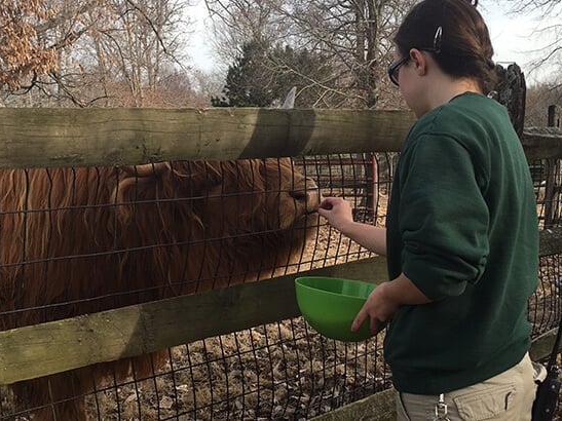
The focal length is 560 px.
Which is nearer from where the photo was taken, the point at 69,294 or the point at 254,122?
the point at 254,122

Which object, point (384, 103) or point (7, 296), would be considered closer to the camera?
point (7, 296)

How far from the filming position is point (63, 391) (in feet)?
9.64

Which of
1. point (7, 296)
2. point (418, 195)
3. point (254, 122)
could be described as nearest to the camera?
point (418, 195)

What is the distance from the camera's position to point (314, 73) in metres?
16.4

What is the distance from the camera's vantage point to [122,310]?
85.9 inches

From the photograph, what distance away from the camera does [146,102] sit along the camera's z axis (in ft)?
85.1

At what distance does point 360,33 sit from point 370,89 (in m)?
1.84

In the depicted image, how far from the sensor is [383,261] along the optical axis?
2.96 metres

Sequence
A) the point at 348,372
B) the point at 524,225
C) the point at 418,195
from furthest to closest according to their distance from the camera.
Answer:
the point at 348,372 > the point at 524,225 > the point at 418,195

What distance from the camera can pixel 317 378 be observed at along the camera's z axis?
4.56 metres

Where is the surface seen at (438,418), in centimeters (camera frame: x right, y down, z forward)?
(48, 63, 169)

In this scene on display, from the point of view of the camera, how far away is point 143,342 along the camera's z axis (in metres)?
2.23

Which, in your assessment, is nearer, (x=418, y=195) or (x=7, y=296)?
(x=418, y=195)

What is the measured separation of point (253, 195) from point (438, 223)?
164 cm

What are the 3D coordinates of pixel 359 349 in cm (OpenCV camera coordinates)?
(71, 127, 507)

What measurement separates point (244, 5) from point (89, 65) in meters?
13.2

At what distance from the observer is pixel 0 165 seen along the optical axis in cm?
178

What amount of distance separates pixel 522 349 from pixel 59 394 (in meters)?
2.32

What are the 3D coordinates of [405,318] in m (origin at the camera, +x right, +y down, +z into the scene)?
(0.38, 0.33, 1.69)

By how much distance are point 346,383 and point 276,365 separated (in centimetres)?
70

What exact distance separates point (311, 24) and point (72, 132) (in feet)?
49.7

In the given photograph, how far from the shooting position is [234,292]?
8.14 ft
